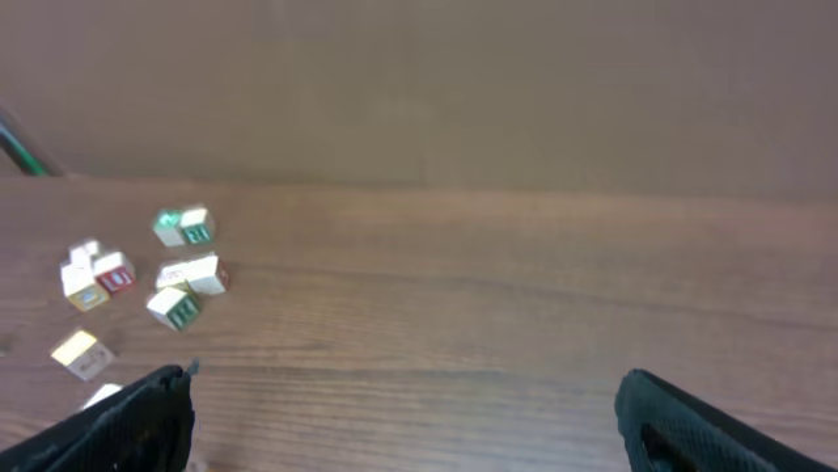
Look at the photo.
- Along the line the hand is pointing, how far ahead of the fingertips does the dragonfly cube at (83, 354) lie? Roughly is fine.
- 9 inches
- Lateral offset, tool tip to the dragonfly cube at (83, 354)? Roughly is fine.
- Left by 12 inches
